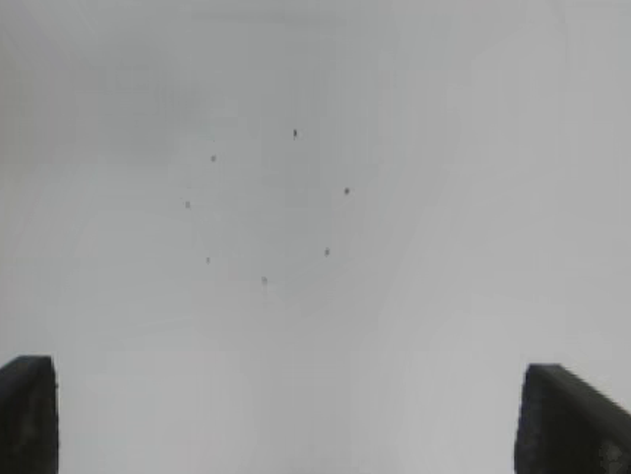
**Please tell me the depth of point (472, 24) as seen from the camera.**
Roughly 41.1 cm

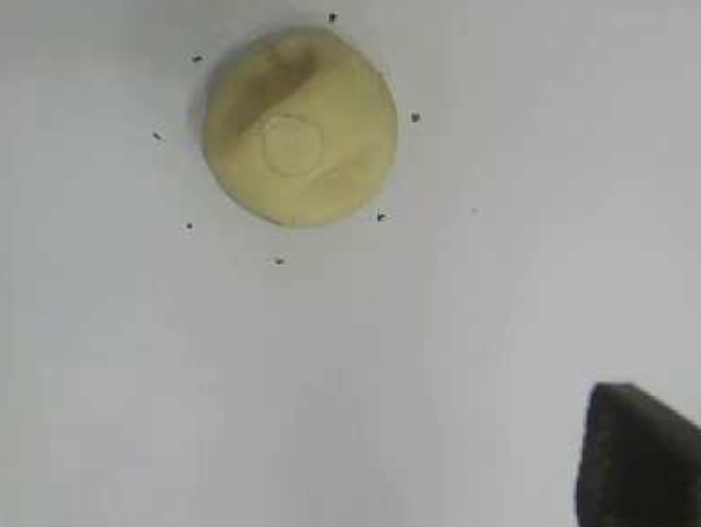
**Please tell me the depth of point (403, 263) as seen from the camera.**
Roughly 32.2 cm

